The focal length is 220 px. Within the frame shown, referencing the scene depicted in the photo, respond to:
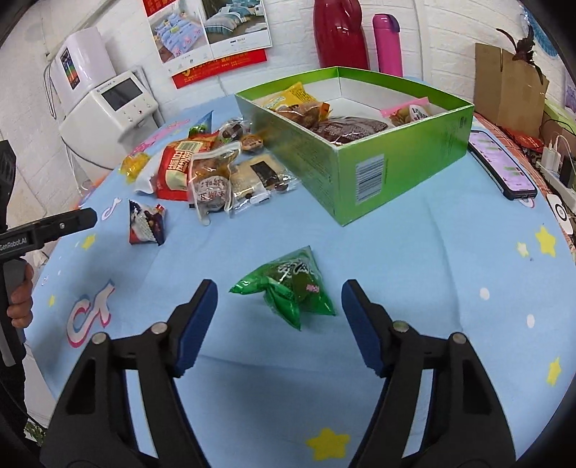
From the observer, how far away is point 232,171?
243 mm

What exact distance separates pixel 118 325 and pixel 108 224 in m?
0.202

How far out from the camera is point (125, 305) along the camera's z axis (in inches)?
6.59

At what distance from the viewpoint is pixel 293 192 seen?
0.213 metres

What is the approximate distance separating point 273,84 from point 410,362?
0.395m

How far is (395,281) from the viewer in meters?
0.129

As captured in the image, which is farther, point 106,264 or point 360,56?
point 360,56

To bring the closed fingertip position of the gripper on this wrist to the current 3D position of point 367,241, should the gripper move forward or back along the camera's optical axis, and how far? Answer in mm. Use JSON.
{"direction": "forward", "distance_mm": 27}

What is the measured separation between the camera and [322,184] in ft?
0.545

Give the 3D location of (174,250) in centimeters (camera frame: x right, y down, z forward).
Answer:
(-10.2, 2.3, 20.0)

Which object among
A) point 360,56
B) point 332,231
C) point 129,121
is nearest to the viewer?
point 332,231

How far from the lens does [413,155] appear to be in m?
0.149

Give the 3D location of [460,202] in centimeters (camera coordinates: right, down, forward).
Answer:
(17.0, -2.2, 15.3)

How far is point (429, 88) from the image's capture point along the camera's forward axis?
191 mm

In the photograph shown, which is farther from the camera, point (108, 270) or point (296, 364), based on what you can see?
point (108, 270)

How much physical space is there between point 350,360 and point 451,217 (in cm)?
14.3

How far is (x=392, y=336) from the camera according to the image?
6.6 cm

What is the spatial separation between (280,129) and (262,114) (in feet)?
0.152

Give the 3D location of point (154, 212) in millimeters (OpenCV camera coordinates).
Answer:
(-131, -15, 211)

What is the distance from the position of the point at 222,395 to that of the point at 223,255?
112 millimetres

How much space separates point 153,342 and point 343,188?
0.452ft

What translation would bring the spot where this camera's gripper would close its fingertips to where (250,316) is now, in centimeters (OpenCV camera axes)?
(-1.9, 2.4, 1.0)

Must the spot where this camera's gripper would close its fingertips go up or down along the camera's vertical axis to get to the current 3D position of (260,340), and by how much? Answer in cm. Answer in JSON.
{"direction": "down", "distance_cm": 3.6}

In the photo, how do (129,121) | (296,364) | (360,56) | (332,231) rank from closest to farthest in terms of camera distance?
(296,364)
(332,231)
(360,56)
(129,121)

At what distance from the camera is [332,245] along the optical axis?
16.2 cm

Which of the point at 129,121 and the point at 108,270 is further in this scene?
the point at 129,121

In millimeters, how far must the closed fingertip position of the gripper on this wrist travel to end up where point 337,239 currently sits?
63
